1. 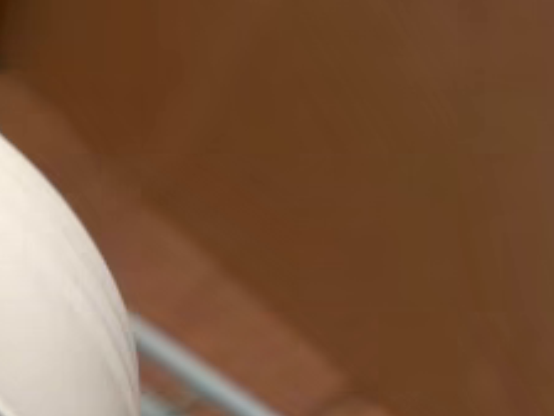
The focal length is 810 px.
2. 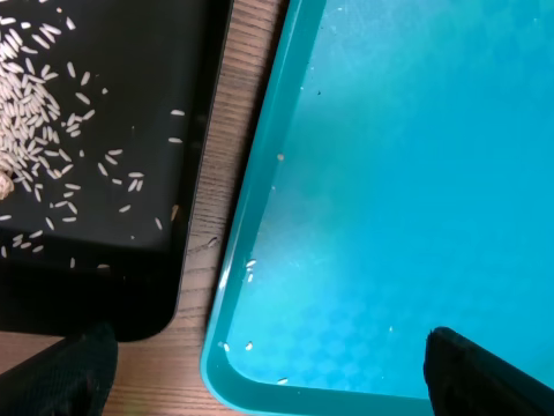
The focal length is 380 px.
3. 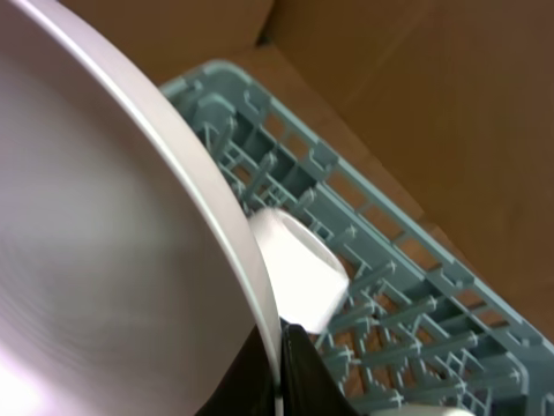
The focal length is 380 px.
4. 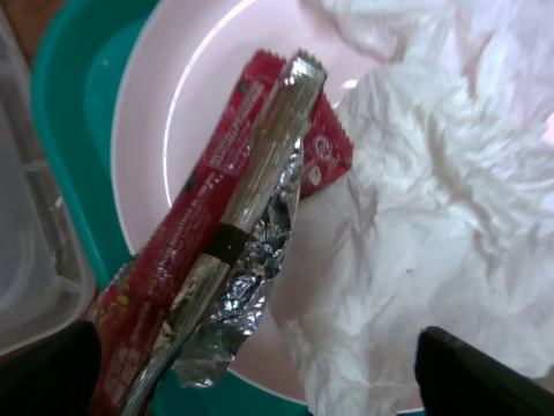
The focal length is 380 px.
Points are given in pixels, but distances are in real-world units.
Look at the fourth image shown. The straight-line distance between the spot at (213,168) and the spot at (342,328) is 3.3 inches.
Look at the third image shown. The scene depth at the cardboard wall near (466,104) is 18.1 inches.
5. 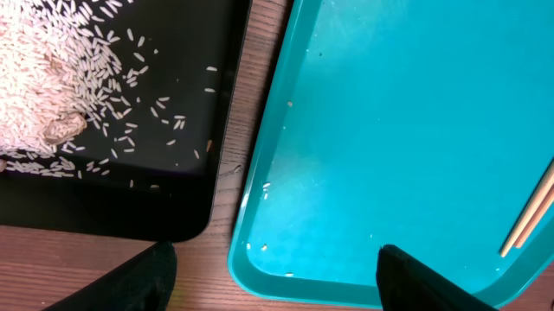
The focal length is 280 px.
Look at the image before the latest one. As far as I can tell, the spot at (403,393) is 5.5 inches from the camera.
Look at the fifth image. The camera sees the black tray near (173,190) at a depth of 8.2 inches.
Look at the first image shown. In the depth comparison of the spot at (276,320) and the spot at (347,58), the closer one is the spot at (347,58).
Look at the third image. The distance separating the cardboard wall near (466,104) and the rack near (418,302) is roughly 9.8 inches.
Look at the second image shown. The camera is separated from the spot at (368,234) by 8.6 inches.
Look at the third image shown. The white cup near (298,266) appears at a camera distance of 11.2 inches.
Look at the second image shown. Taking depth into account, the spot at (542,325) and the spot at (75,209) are 12.3 inches apart.
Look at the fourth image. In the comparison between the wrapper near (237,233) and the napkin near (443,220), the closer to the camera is the wrapper.
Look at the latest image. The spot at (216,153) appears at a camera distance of 7.6 inches.
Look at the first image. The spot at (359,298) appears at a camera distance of 21.8 inches.
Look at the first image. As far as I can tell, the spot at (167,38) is 21.9 inches from the camera.
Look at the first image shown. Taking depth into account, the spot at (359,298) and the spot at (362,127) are 4.6 inches apart.
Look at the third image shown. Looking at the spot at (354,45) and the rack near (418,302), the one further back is the spot at (354,45).
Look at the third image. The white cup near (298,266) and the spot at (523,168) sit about 13.1 inches from each other.
